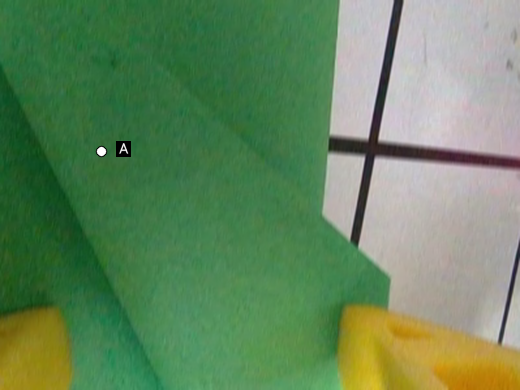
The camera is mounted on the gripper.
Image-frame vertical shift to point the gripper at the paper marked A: up
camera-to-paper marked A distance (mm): 78
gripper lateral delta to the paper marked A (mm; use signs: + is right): -15
